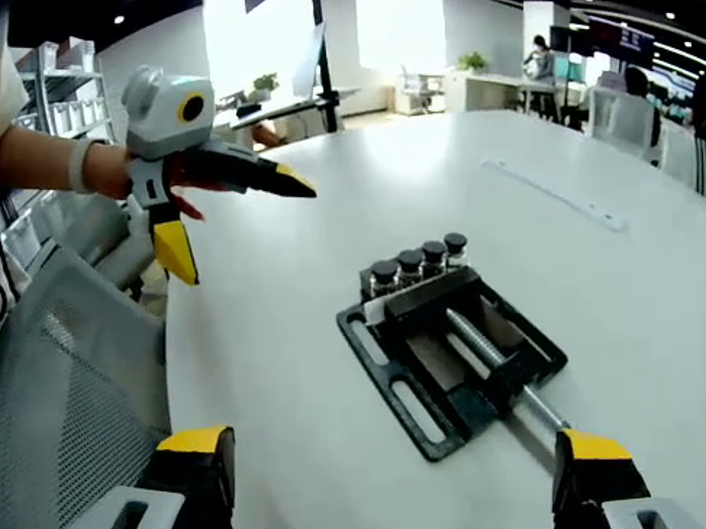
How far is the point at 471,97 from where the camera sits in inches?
131.27

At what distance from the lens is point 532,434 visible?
0.161m

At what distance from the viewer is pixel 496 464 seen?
5.98 inches

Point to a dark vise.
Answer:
(450, 339)

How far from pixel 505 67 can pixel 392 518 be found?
6.372m

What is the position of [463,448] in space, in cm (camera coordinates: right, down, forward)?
(7.0, 12.0, 16.6)

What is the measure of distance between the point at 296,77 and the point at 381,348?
43.41 inches

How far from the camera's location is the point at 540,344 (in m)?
0.212

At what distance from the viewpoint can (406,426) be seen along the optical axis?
18.4 centimetres

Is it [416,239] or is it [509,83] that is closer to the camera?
[416,239]

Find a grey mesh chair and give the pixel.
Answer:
(54, 399)

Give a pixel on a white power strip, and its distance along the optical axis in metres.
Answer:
[553,193], 0.424 metres

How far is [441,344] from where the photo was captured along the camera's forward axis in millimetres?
210

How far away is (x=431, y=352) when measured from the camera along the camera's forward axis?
0.674 ft

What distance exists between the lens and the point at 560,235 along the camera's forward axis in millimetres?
332

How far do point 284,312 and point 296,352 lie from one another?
5.3 cm

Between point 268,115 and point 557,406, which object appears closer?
point 557,406

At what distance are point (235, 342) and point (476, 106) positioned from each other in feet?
13.670

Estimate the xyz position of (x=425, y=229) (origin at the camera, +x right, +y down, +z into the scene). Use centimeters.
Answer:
(8.9, -4.4, 37.5)

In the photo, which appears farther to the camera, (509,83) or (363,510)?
(509,83)
